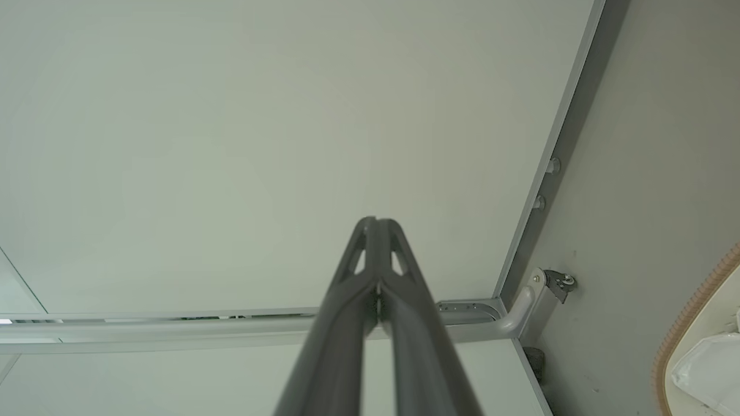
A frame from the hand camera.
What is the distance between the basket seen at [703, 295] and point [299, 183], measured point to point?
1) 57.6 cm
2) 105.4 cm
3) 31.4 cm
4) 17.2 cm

1

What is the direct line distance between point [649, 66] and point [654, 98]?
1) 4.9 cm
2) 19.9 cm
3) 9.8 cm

1

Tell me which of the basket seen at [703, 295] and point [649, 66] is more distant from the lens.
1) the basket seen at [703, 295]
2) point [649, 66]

2

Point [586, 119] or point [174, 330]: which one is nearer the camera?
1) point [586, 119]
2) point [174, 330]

1

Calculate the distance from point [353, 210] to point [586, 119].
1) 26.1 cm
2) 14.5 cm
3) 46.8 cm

3

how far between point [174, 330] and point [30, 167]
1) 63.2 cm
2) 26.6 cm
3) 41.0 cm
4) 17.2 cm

3

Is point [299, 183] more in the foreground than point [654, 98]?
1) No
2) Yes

1

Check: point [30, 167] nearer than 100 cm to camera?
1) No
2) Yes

2

